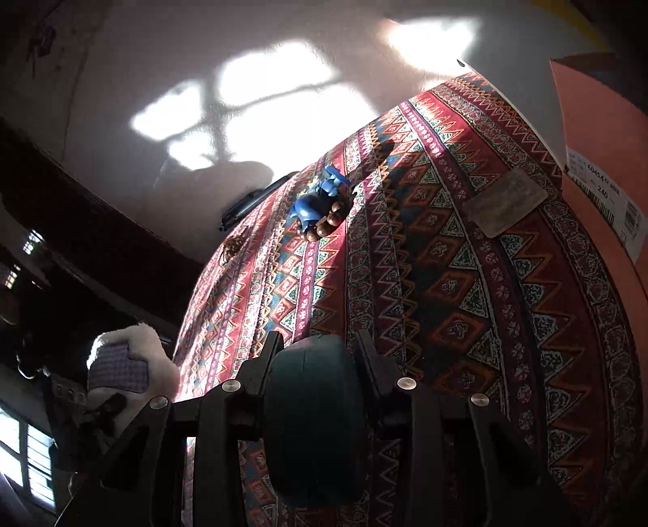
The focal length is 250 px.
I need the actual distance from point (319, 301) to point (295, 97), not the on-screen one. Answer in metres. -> Around 0.50 metres, point to point.
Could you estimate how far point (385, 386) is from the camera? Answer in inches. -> 3 inches from the camera.
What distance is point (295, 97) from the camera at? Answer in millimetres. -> It's 487 millimetres away.
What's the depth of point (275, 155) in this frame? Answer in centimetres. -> It's roughly 62 centimetres from the lens.
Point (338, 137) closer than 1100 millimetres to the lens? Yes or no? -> yes
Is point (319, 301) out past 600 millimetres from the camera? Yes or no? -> no
